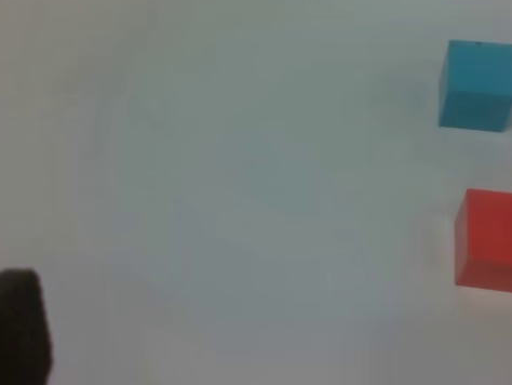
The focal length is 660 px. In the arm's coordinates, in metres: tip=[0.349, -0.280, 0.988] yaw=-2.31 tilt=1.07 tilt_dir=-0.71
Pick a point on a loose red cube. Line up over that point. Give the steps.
Loose red cube: at (501, 239)
Spot straight below the gripper: below the image
Gap right in the image ≈ 0.104 m
Gap up in the image ≈ 0.112 m
Image right, in the arm's axes = (cos(yaw), sin(yaw)) = (cos(-2.31), sin(-2.31)) = (-0.674, -0.739)
Image up, in the arm's axes = (-sin(yaw), cos(yaw)) = (0.739, -0.674)
Move = gap right × image right + gap up × image up = 0.104 × (-0.674, -0.739) + 0.112 × (0.739, -0.674) = (0.013, -0.152) m
Goal = tip + move = (0.349, -0.280) + (0.013, -0.152) = (0.362, -0.432) m
Distance to move = √(0.013² + (-0.152)²) = 0.153 m
Lined up already (within 0.02 m)? 0.153 ≥ 0.02, so no
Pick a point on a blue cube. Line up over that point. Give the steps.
Blue cube: at (477, 84)
Spot straight below the gripper: below the image
Gap right in the image ≈ 0.111 m
Gap up in the image ≈ 0.214 m
Image right, in the arm's axes = (cos(yaw), sin(yaw)) = (cos(-2.31), sin(-2.31)) = (-0.674, -0.739)
Image up, in the arm's axes = (-sin(yaw), cos(yaw)) = (0.739, -0.674)
Move = gap right × image right + gap up × image up = 0.111 × (-0.674, -0.739) + 0.214 × (0.739, -0.674) = (0.083, -0.226) m
Goal = tip + move = (0.349, -0.280) + (0.083, -0.226) = (0.432, -0.506) m
Distance to move = √(0.083² + (-0.226)²) = 0.241 m
Lined up already (within 0.02 m)? 0.241 ≥ 0.02, so no
